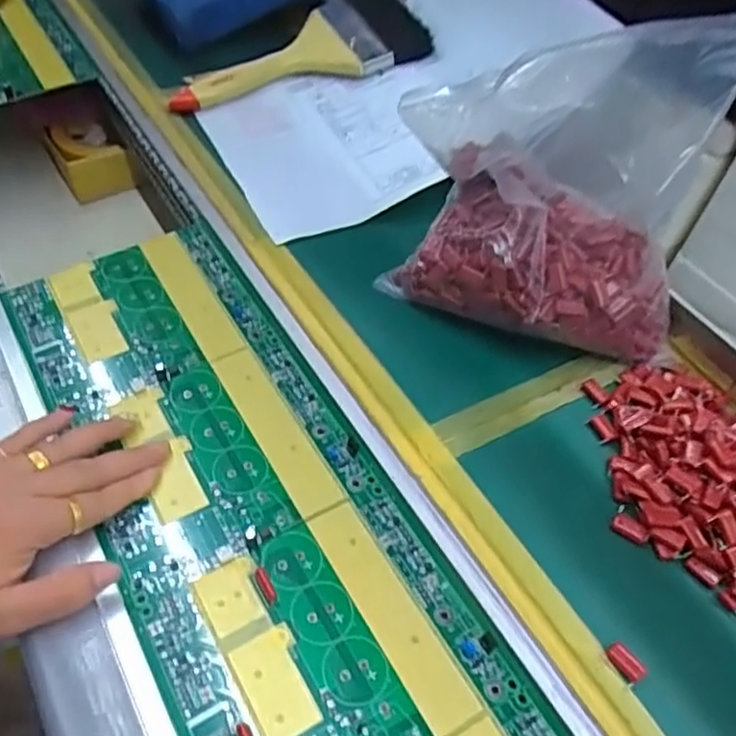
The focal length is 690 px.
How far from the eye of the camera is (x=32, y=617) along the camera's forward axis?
0.981ft

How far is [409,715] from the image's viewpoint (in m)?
0.309

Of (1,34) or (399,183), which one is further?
(1,34)

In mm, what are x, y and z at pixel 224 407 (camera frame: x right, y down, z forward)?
(-85, 24, 404)

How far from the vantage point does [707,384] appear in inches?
16.47

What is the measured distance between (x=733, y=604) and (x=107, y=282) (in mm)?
408

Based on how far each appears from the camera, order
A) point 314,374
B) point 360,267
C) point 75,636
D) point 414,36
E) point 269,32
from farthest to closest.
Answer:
point 269,32, point 414,36, point 360,267, point 314,374, point 75,636

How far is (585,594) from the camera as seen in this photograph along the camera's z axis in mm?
361

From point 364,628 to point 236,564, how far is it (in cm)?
7.1

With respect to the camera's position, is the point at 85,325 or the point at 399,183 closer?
the point at 85,325

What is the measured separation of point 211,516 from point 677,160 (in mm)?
301

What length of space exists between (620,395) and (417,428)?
0.122m

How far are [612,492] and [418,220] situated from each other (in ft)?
0.693

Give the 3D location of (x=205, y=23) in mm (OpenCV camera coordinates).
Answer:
(-141, -296, 596)

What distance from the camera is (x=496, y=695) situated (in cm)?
31.8

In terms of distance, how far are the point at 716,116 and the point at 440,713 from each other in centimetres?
31.8

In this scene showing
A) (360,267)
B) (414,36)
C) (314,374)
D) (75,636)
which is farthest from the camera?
(414,36)

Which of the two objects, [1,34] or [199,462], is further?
[1,34]

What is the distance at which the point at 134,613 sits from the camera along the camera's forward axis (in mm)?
328

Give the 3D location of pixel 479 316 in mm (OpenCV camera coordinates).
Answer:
(67, -31, 425)

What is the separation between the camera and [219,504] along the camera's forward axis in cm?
36.6

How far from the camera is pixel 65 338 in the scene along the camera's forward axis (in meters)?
0.432

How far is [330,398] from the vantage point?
41.1 cm
